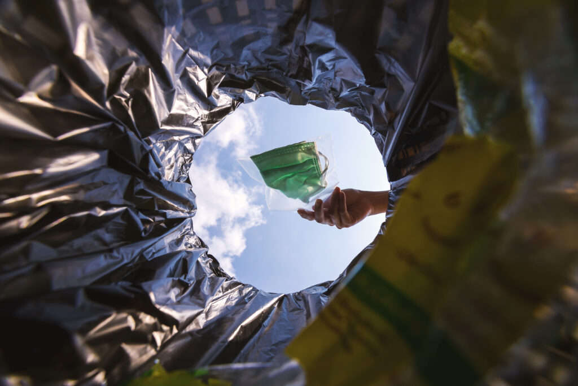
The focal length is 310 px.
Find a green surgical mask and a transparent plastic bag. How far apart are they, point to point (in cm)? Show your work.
Green surgical mask: pixel (293, 170), depth ≈ 61.6 cm
Transparent plastic bag: pixel (303, 193), depth ≈ 64.9 cm
Difference across the image ≈ 5.1 cm
Depth difference = 64.9 - 61.6 = 3.3 cm
Distance = √(difference across the image² + depth difference²) = √(5.1² + 3.3²) = 6.1 cm
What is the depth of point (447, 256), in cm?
23.6
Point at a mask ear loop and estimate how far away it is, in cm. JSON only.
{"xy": [324, 168], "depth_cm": 63.9}
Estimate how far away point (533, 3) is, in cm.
22.7
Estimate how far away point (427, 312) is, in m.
0.236
